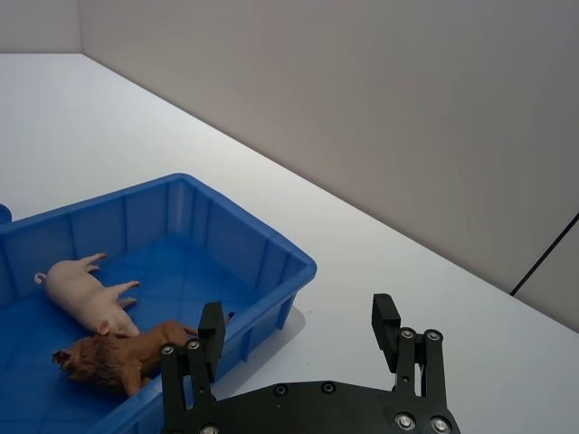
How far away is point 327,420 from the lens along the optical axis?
0.101 metres

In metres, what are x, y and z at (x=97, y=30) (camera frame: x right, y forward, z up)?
(-0.410, 0.762, 0.405)

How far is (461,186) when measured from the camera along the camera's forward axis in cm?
44.0

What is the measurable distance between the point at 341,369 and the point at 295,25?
1.462 feet

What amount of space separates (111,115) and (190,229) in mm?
348

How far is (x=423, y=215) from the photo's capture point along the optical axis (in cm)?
48.2

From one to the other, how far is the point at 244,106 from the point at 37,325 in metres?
0.444

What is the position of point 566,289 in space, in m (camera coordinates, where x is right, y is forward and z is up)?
(0.325, 0.410, -0.084)

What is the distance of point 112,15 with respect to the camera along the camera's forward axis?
71.8 cm

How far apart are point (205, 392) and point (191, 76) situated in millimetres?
630

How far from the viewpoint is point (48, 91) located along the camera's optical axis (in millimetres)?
616

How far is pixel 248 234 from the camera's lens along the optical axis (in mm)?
322

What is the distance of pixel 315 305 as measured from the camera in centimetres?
35.4

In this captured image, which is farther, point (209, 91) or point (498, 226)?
point (209, 91)

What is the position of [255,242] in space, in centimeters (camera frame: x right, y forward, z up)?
(-2.8, 32.0, -2.3)

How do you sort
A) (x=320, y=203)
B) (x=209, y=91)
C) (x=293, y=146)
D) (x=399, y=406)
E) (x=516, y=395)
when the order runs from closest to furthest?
(x=399, y=406), (x=516, y=395), (x=320, y=203), (x=293, y=146), (x=209, y=91)

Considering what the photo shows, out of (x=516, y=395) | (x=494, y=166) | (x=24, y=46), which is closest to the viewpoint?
(x=516, y=395)

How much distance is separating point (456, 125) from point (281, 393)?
40.5 centimetres

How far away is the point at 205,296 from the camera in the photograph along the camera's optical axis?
32.6 cm

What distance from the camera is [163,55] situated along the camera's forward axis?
2.201 ft

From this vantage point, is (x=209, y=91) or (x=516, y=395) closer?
(x=516, y=395)

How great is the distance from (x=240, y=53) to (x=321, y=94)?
16.3cm
